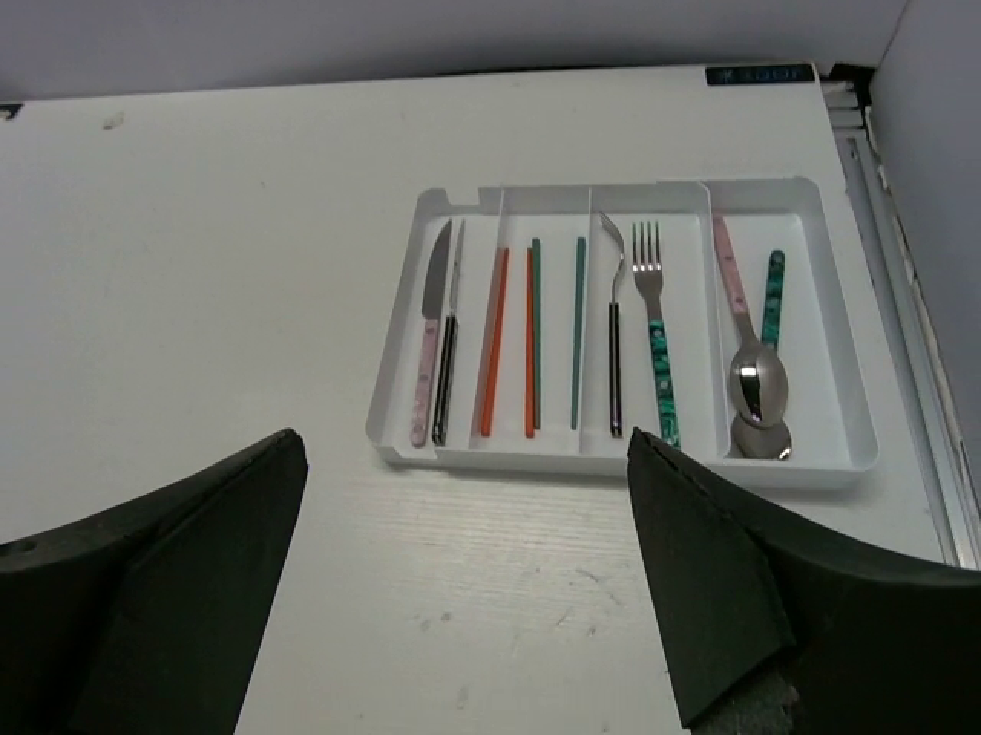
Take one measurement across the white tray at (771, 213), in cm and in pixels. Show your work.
True size ≈ 36.8 cm
Edge pixels: (388, 333), (851, 333)
Size in pixels = 851 − 388 = 463 px
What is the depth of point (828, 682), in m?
0.064
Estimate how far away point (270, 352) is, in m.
0.543
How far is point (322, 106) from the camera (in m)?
0.708
